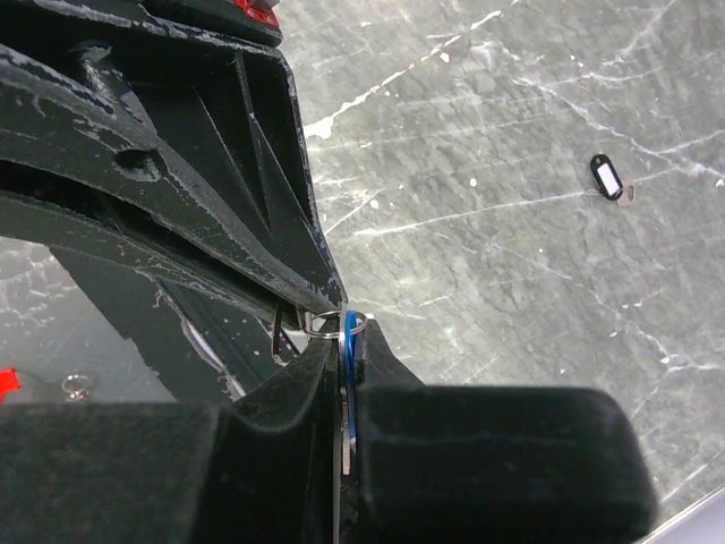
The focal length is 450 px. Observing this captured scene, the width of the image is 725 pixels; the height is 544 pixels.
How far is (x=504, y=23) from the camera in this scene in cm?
39.1

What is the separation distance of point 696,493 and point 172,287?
0.634 meters

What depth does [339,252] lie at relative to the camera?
40.7cm

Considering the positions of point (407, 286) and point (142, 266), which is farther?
point (407, 286)

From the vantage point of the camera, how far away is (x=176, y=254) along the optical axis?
4.31 inches

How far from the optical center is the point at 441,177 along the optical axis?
409 millimetres

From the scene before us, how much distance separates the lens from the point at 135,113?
0.255 feet

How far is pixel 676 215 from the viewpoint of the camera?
453 mm

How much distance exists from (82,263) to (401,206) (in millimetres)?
278

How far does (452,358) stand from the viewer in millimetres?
445

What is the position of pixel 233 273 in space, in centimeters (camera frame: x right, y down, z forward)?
(-3.8, 0.1, 12.4)

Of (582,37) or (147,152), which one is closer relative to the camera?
(147,152)

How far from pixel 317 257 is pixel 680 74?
18.24 inches

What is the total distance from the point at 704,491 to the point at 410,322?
43.4 cm

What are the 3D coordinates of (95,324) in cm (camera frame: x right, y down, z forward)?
(-24.0, 4.9, 38.5)

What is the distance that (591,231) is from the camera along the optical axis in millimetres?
442

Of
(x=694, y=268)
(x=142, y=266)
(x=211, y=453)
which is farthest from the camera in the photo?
(x=694, y=268)
